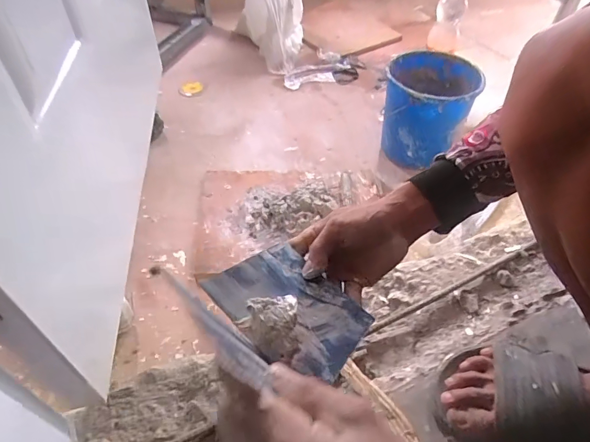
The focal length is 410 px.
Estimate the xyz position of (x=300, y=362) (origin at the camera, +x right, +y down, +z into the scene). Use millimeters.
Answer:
(5, 119, 343)

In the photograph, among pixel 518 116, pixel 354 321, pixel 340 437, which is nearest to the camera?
pixel 340 437

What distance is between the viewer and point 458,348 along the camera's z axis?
53.6cm

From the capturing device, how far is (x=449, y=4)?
1.359 metres

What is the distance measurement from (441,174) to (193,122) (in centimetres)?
108.7

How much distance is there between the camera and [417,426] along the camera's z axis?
472mm

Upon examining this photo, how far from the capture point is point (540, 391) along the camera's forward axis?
1.424ft

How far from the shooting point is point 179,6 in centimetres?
213.9

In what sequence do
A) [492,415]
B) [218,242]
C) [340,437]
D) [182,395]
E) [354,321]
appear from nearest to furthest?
[340,437] < [354,321] < [492,415] < [182,395] < [218,242]

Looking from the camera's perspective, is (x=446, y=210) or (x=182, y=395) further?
(x=182, y=395)

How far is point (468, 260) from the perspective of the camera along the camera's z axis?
0.659 meters

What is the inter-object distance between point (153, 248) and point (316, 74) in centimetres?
99.1

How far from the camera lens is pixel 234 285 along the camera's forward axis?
385 mm

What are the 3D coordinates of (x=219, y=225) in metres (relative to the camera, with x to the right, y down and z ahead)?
(-0.187, 0.011, 1.015)

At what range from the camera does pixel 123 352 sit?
2.665 ft

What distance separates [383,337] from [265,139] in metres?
0.862

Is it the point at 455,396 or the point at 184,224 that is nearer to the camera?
the point at 455,396

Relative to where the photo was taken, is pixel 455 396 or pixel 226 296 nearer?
pixel 226 296

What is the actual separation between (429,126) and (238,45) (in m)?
1.023

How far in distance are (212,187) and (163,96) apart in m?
0.517

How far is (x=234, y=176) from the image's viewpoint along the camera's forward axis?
1143mm

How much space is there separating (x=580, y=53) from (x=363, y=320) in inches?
10.12

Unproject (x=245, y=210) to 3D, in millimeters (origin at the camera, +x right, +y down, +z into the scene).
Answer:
(-129, -27, 1058)
